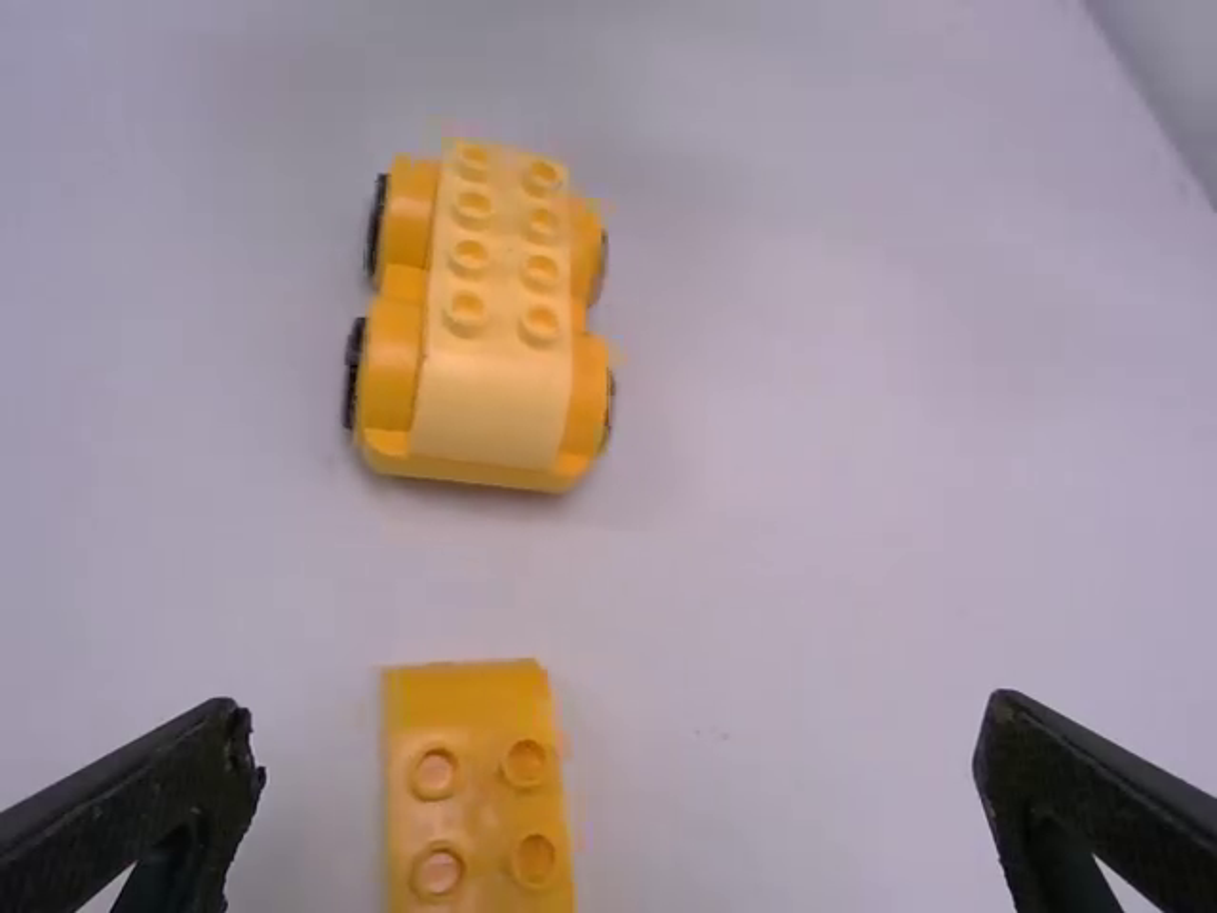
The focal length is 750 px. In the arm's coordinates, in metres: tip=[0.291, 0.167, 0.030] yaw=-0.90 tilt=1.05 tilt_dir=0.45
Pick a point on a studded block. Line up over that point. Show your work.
Studded block: at (478, 788)
Going straight down, the gripper lands at: (523, 793)
Gap right in the image: about -0.008 m
Gap up in the image: about 0.001 m
Image right, in the arm's axes = (cos(yaw), sin(yaw)) = (cos(-0.90), sin(-0.90)) = (0.622, -0.783)
Image up, in the arm's axes = (-sin(yaw), cos(yaw)) = (0.783, 0.622)
Move = gap right * image right + gap up * image up = -0.008 * (0.622, -0.783) + 0.001 * (0.783, 0.622) = (-0.004, 0.007) m
Goal = tip + move = (0.291, 0.167) + (-0.004, 0.007) = (0.287, 0.174) m
Distance to move = sqrt((-0.004)^2 + 0.007^2) = 0.008 m
Lined up before moving (within 0.02 m)? 0.008 < 0.02, so yes
